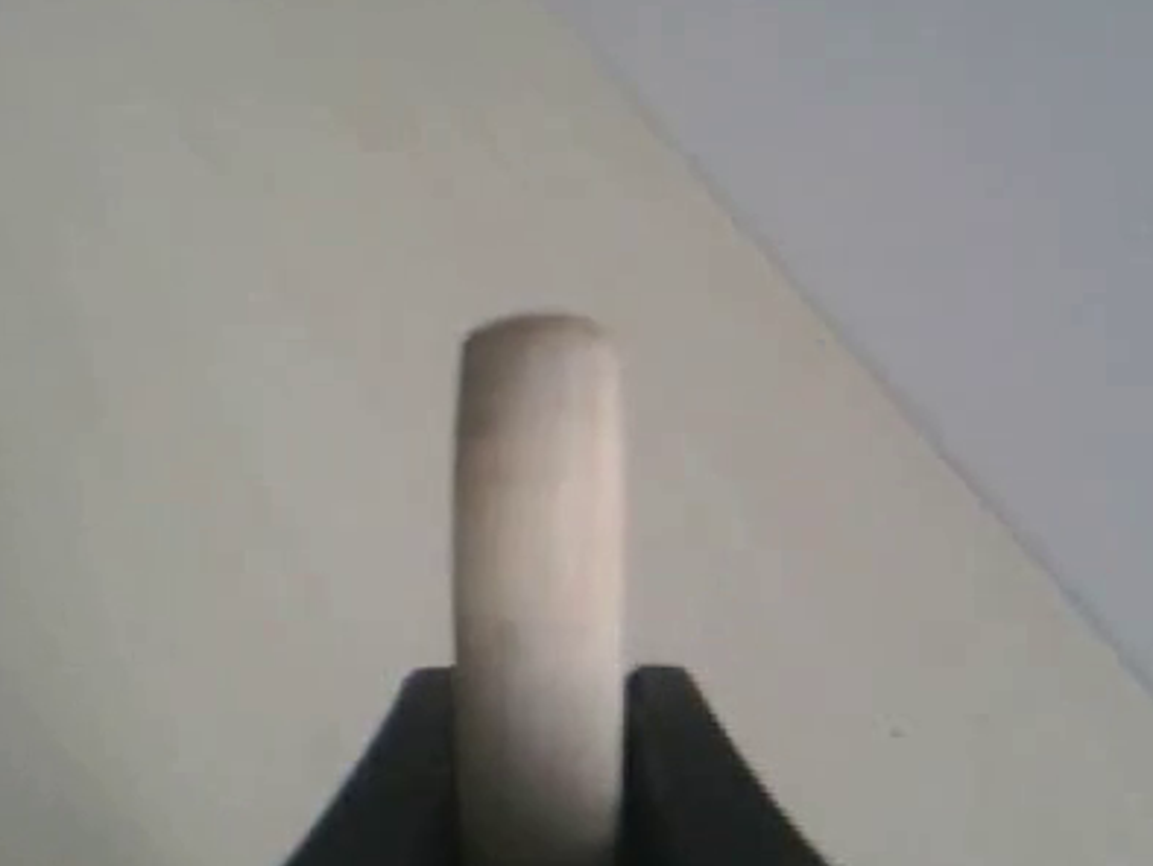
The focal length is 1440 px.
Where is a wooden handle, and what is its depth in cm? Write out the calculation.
Location: (539, 375)
Opposite edges: (457, 725), (621, 725)
Span in the image = 621 - 457 = 164 px
True span: about 1.0 cm
Depth = focal length * true span / span in the image = 1440 * 1.0 / 164 = 8.8 cm
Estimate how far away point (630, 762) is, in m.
0.100
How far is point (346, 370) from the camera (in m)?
0.347
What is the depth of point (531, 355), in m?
0.091
